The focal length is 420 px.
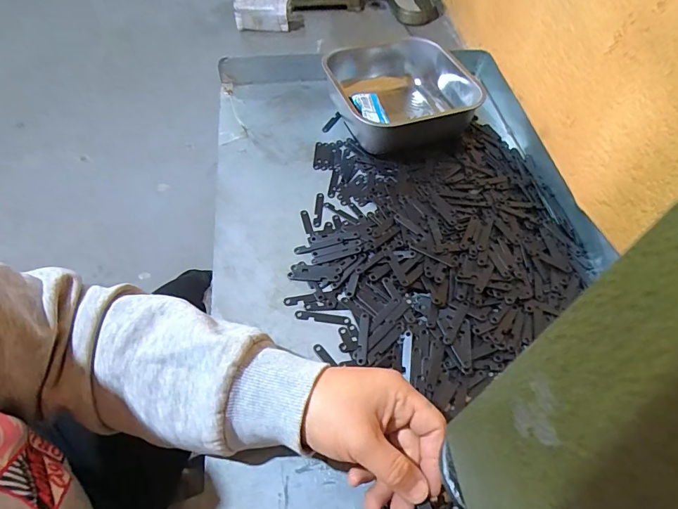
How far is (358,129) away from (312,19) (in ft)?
6.756

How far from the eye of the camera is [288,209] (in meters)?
0.472

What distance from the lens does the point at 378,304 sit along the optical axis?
400 millimetres

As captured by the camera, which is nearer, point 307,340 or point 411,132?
point 307,340

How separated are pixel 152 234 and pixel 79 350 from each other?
1.525 m

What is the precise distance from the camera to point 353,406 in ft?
0.882

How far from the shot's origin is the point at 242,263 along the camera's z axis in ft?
1.392

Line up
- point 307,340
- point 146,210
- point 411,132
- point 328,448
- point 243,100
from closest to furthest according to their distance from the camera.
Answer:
1. point 328,448
2. point 307,340
3. point 411,132
4. point 243,100
5. point 146,210

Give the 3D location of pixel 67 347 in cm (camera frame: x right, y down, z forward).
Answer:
(-19.6, 6.7, 30.0)

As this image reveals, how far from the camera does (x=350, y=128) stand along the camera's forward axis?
55.9 cm

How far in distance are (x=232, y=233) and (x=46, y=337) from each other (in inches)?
7.88

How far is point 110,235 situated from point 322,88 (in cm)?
140.5

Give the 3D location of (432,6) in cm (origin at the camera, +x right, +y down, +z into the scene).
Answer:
(51.0, -134.6, 226.4)

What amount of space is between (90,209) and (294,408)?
1.691 m

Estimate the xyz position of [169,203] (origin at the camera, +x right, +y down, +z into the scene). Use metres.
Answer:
(-0.689, -0.207, 1.691)

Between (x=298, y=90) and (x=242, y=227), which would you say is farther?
(x=298, y=90)

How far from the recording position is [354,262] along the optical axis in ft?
1.387

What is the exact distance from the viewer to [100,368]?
295 millimetres

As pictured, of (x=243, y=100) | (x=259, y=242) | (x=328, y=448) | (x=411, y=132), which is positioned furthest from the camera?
(x=243, y=100)

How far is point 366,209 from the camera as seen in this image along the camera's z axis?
474 mm

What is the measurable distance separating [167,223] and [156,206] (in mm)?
82

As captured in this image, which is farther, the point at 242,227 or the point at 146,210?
the point at 146,210

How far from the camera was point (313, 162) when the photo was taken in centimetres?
52.2
